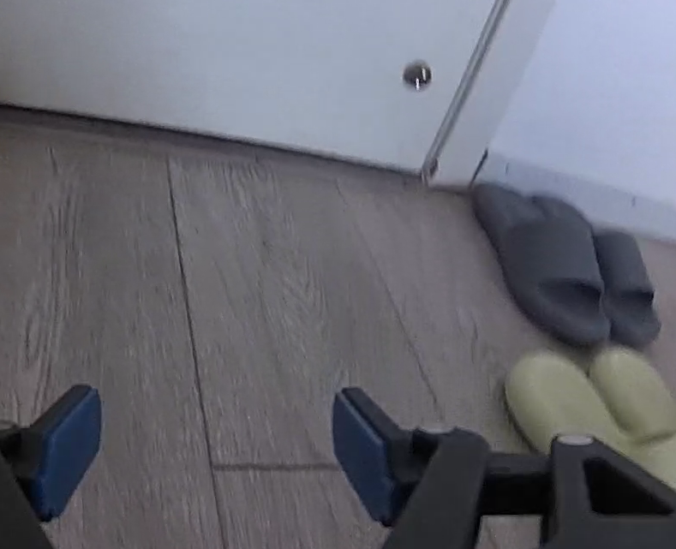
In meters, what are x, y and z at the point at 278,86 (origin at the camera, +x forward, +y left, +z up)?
(0.653, 0.060, 0.200)

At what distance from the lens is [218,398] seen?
0.424 metres

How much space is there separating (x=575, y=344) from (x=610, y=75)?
378 millimetres

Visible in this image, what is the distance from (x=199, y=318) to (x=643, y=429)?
0.456m

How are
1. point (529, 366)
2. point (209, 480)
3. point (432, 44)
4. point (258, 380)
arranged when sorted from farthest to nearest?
point (432, 44)
point (529, 366)
point (258, 380)
point (209, 480)

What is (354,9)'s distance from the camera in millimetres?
616

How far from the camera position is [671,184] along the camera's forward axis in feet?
3.188

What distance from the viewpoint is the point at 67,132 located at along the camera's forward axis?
0.595 metres

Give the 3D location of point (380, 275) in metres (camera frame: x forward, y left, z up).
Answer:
(0.613, -0.041, -0.001)

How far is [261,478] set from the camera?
1.275ft

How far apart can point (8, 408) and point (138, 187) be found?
27.9cm

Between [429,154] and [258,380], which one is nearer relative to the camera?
[258,380]

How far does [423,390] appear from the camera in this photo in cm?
51.2

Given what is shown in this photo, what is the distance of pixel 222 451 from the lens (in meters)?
0.393

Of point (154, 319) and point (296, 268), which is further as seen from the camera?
point (296, 268)

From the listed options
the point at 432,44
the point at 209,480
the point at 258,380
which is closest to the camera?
the point at 209,480

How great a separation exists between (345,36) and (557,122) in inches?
13.38

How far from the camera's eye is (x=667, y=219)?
1027 millimetres

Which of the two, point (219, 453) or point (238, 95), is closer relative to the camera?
point (219, 453)

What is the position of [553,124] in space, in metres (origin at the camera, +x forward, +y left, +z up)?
(0.805, -0.295, 0.194)

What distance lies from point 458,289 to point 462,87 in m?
0.244

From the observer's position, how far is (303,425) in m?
0.436

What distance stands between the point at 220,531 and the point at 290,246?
30.4 cm
